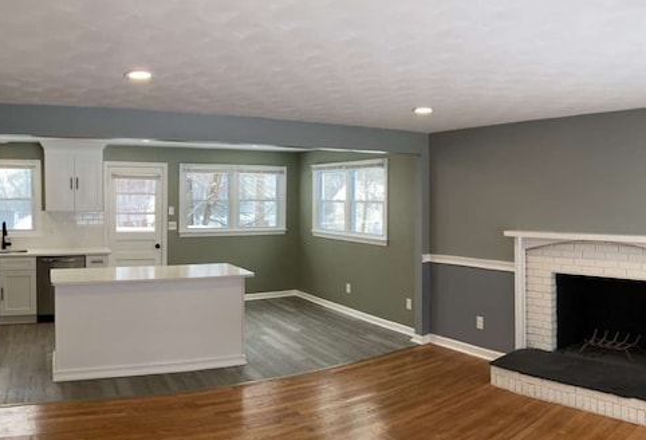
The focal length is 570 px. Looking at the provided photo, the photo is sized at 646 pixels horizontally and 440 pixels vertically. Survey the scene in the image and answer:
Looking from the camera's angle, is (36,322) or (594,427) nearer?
(594,427)

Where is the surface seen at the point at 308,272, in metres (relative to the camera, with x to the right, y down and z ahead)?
(-0.21, 0.79, 8.46)

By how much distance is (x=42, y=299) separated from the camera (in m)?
6.96

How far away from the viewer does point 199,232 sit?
813cm

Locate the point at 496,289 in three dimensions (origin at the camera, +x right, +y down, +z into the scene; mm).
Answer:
(1627, 647, 5277)

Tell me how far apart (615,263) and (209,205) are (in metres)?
5.54

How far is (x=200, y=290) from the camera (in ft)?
16.7

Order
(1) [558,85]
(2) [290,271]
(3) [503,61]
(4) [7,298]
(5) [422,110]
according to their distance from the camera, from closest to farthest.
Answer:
(3) [503,61] → (1) [558,85] → (5) [422,110] → (4) [7,298] → (2) [290,271]

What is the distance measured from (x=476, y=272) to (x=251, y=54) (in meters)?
3.51

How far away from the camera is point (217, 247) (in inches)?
324

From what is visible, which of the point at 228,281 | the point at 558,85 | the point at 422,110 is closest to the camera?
the point at 558,85

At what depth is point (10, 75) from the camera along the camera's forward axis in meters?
3.27

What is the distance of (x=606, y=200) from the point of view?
14.7 ft

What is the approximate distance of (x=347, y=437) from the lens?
3.61m

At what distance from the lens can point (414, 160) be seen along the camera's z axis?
6010mm

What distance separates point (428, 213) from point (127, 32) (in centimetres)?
401

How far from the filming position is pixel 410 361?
17.4 feet

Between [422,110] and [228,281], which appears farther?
[228,281]

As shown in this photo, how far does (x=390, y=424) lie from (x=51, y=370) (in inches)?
120

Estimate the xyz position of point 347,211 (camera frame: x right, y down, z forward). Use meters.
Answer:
(0.33, -0.11, 7.46)

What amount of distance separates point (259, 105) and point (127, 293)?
6.50 feet

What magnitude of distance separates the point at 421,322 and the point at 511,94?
290 centimetres

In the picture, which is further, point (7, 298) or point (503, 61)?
point (7, 298)
